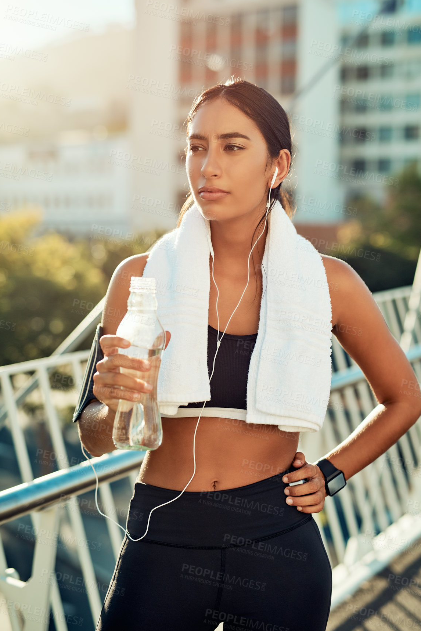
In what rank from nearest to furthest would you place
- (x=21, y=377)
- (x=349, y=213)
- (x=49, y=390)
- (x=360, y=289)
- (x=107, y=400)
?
(x=107, y=400)
(x=360, y=289)
(x=49, y=390)
(x=21, y=377)
(x=349, y=213)

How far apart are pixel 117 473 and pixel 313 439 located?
3.81 feet

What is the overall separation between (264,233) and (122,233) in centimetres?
6564

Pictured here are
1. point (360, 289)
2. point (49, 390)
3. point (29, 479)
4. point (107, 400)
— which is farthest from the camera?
point (49, 390)

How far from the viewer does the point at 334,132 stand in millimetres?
57613

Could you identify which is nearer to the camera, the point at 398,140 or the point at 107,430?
the point at 107,430

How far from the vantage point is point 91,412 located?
149 centimetres

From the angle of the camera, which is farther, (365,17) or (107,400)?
(365,17)

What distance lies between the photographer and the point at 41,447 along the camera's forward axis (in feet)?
49.2

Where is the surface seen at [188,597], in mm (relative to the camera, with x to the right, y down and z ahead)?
(-51, 645, 1419)

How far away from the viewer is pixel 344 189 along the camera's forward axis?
58.9 meters

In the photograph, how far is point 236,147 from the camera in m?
1.57

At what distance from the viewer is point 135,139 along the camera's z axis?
6164cm

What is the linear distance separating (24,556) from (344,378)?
10.6 m

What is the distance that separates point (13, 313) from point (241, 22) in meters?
48.5

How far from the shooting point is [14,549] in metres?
12.1

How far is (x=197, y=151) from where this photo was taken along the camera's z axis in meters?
1.60

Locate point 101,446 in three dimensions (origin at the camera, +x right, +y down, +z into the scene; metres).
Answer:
(-0.27, 0.32, 1.53)

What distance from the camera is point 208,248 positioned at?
170cm

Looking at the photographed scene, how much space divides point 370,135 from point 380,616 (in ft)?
202

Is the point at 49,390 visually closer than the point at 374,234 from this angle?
Yes

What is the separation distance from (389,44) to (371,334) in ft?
216

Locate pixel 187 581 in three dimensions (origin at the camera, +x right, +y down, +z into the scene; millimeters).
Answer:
(-52, 609, 1420)
